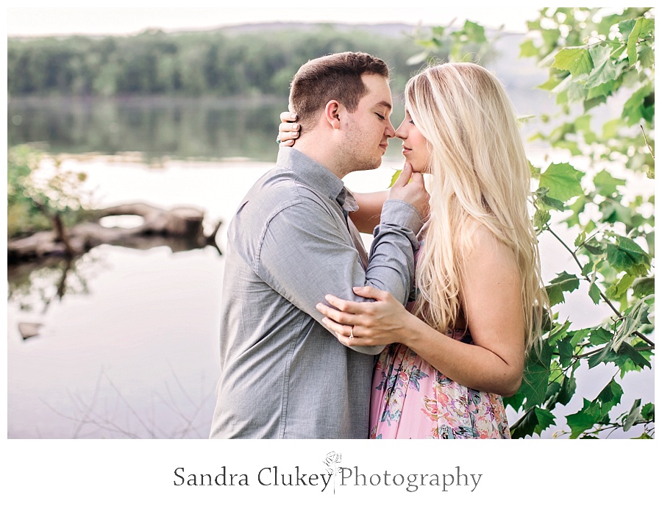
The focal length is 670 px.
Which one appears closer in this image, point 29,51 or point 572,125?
point 572,125

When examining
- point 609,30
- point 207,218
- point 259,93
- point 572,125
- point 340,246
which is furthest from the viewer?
point 207,218

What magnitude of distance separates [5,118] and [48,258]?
3886mm

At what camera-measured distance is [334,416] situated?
147 cm

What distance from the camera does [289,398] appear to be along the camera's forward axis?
58.1 inches

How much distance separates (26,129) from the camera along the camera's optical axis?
5285 millimetres

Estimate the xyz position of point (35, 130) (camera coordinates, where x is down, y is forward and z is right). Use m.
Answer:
(-0.96, 5.23, -2.32)

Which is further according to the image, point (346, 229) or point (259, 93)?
point (259, 93)

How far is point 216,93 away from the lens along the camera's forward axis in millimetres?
4910

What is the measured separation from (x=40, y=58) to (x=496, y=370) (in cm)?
450

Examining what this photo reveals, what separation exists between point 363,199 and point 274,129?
10.1ft

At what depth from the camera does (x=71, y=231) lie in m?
5.34

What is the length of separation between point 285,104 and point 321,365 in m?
3.49

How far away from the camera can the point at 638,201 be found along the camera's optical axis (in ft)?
8.36

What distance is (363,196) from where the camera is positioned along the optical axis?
2.05m

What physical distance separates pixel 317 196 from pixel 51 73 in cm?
422

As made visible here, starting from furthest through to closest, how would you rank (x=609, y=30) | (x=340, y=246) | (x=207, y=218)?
(x=207, y=218), (x=609, y=30), (x=340, y=246)

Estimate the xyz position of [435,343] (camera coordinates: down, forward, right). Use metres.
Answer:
(0.19, 1.42, 0.22)

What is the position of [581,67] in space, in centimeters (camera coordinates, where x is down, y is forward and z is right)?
(-50, 181, 68)

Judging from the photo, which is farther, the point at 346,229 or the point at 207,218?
the point at 207,218

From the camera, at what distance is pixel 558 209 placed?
177 centimetres

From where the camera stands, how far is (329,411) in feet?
4.82

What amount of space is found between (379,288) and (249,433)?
46 cm
